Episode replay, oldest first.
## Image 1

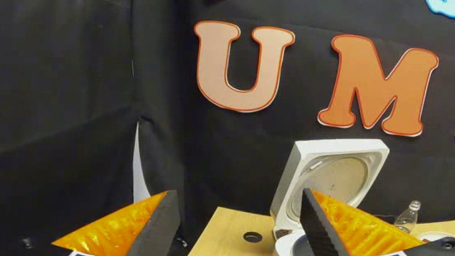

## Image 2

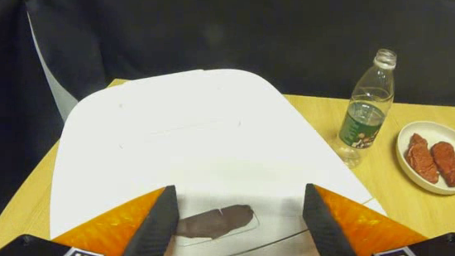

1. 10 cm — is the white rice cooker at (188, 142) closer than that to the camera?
Nope
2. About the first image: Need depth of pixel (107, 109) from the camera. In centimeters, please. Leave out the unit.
76.7
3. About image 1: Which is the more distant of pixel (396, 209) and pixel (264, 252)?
pixel (396, 209)
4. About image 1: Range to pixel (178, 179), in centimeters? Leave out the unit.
112.3
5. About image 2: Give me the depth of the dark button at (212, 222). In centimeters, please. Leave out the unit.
16.9
